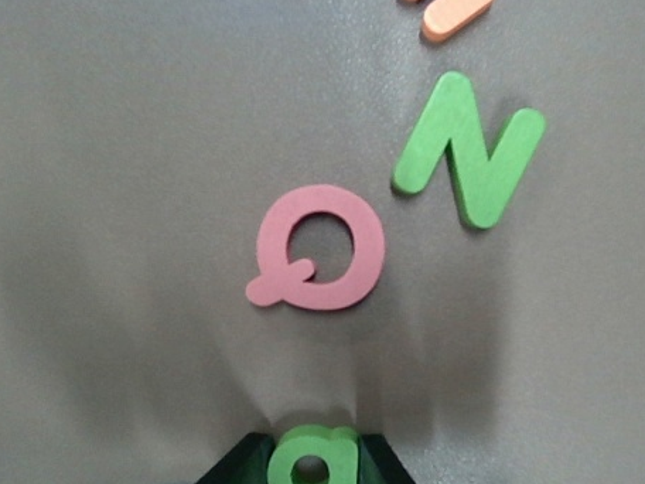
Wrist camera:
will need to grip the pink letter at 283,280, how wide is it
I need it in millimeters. Approximately 32 mm.
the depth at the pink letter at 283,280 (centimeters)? It's 14.1 cm away.
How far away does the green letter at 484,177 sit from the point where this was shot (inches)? It's 5.4 in away.
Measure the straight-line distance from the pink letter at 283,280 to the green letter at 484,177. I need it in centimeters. Close to 5.7 cm.
